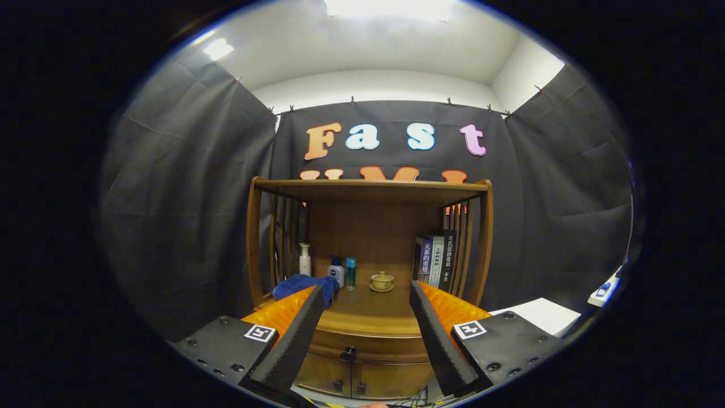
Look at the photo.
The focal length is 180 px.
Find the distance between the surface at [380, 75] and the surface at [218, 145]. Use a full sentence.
The straight-line distance between the surface at [380, 75] and the surface at [218, 145] is 203.5 cm.

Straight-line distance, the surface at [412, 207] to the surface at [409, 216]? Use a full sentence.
The distance of the surface at [412, 207] from the surface at [409, 216] is about 4.4 cm.

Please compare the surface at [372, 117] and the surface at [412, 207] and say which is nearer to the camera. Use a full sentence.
Out of the surface at [372, 117] and the surface at [412, 207], closest to the camera is the surface at [412, 207].

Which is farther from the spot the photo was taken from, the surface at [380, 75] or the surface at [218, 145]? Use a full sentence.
Between the surface at [380, 75] and the surface at [218, 145], the object deeper in the scene is the surface at [380, 75].

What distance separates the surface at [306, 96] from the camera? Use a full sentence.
The photo places the surface at [306, 96] at a depth of 174.1 cm.

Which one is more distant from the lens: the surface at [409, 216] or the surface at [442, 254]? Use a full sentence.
Given the surface at [409, 216] and the surface at [442, 254], the farther one from the lens is the surface at [409, 216].

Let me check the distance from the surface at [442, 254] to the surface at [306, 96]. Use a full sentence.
Taking depth into account, the surface at [442, 254] and the surface at [306, 96] are 232.3 cm apart.

